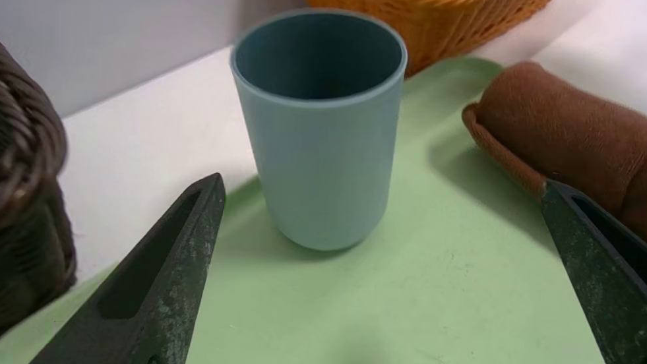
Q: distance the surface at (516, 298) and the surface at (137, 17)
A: 12.9in.
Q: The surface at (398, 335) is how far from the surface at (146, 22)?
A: 11.7in.
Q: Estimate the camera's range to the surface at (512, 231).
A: 9.3in.
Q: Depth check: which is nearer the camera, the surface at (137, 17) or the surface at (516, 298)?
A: The surface at (516, 298).
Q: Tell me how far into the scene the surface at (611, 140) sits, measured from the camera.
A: 7.9in.
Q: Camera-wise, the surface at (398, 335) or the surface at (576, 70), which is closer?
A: The surface at (398, 335).
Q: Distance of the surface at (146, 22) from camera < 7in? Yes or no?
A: No.
